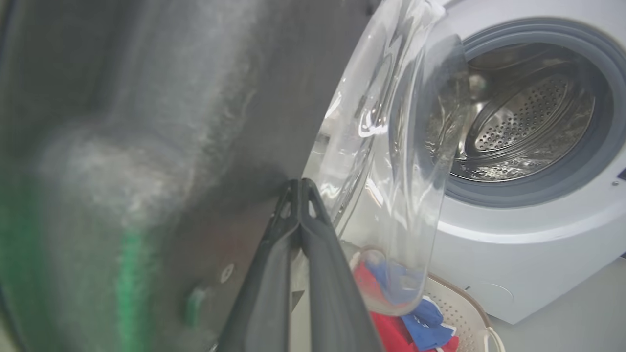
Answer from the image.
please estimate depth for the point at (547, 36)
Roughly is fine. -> Approx. 330 mm
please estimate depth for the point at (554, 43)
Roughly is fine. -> Approx. 330 mm
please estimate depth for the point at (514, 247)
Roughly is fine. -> Approx. 492 mm
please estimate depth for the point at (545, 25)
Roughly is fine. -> Approx. 326 mm
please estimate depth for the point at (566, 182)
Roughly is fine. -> Approx. 414 mm
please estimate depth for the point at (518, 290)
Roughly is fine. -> Approx. 541 mm
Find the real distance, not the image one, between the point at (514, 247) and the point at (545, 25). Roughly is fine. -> Approx. 420 mm
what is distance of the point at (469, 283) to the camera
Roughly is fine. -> Approx. 588 mm
